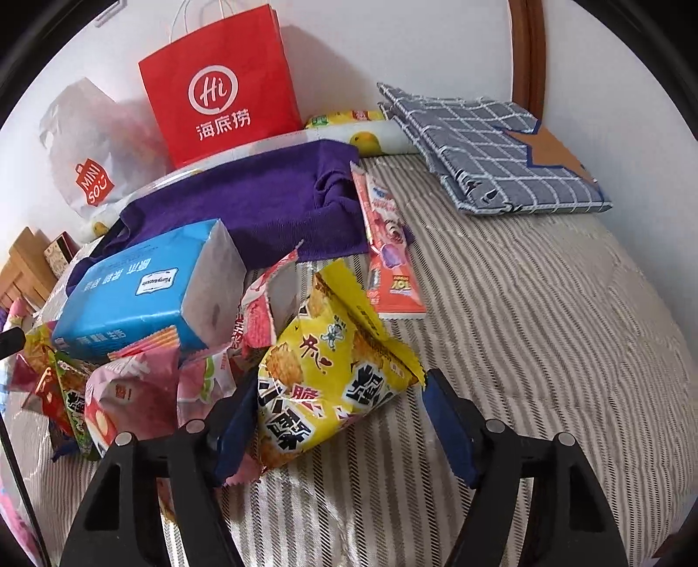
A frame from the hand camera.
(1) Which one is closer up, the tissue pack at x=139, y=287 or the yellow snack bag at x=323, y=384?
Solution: Of the two, the tissue pack at x=139, y=287 and the yellow snack bag at x=323, y=384, the one nearest the camera is the yellow snack bag.
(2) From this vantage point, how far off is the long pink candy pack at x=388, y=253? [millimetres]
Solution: The long pink candy pack at x=388, y=253 has a depth from the camera of 163 mm.
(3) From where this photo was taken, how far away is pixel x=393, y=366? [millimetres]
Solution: The estimated depth of pixel x=393, y=366 from the camera is 94 mm.
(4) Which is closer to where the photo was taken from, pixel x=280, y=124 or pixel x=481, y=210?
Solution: Pixel x=280, y=124 and pixel x=481, y=210 differ in depth, and the closer of them is pixel x=481, y=210.
